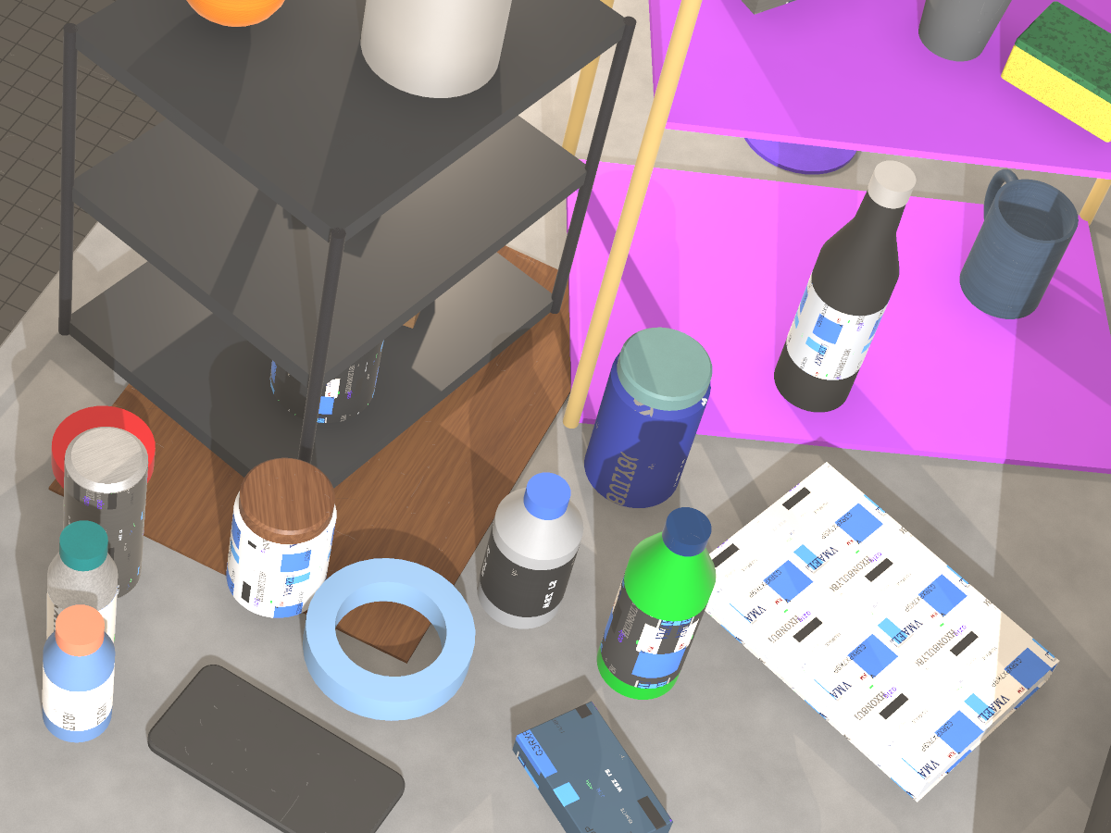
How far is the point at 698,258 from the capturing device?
1926mm

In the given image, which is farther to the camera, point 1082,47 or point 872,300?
point 872,300

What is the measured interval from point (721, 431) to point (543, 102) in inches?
14.18

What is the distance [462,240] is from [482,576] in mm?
234

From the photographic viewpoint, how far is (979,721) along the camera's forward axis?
1.673m

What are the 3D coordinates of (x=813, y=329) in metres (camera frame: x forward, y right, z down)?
(1.786, 0.190, -0.065)

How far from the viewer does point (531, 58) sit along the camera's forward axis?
1.598 m

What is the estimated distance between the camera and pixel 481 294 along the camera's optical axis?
1849 mm

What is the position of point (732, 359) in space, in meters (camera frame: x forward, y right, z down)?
(1.867, 0.137, -0.044)

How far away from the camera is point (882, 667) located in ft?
5.533

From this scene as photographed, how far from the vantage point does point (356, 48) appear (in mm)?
1576

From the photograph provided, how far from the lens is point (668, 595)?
1.576m

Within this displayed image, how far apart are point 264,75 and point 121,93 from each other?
1.501 m

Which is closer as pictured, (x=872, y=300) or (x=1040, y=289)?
(x=872, y=300)

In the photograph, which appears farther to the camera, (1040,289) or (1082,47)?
(1040,289)

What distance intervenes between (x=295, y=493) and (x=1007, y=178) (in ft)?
2.205

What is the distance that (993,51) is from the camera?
1.660 meters
